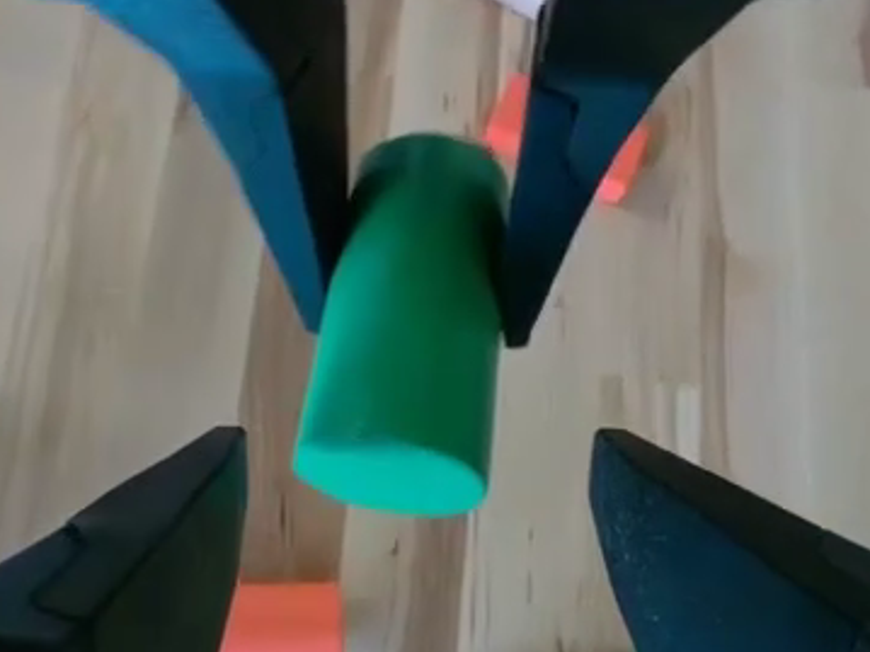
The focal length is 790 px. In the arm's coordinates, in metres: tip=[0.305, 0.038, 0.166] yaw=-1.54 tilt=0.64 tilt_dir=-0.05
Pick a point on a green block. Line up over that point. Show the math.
Green block: at (391, 456)
Going straight down, the gripper lands at: (431, 471)
Error right in the picture ≈ -0.006 m
Error up in the picture ≈ 0.002 m
Picture right, in the arm's axes = (cos(yaw), sin(yaw)) = (cos(-1.54), sin(-1.54)) = (0.031, -1.000)
Picture up, in the arm's axes = (-sin(yaw), cos(yaw)) = (1.000, 0.031)
Move = error right × picture right + error up × picture up = -0.006 × (0.031, -1.000) + 0.002 × (1.000, 0.031) = (0.002, 0.006) m
New position = tip + move = (0.305, 0.038) + (0.002, 0.006) = (0.307, 0.044) m
Length of the move = √(0.002² + 0.006²) = 0.006 m
Already lined up (within 0.02 m)? 0.006 < 0.02, so yes
